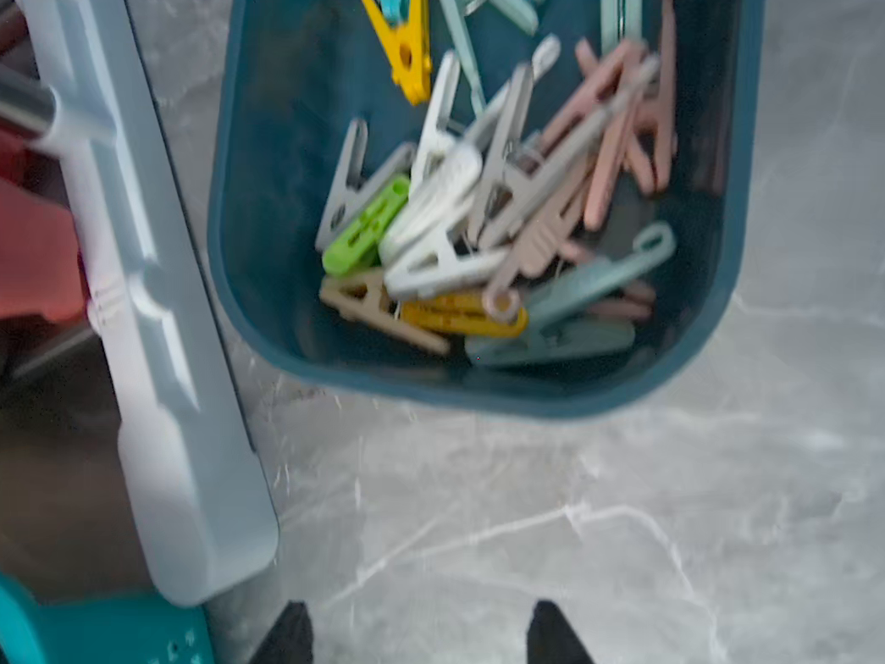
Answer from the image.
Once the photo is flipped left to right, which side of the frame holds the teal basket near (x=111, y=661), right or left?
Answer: Right.
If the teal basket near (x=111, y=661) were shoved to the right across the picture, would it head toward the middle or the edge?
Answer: The middle.
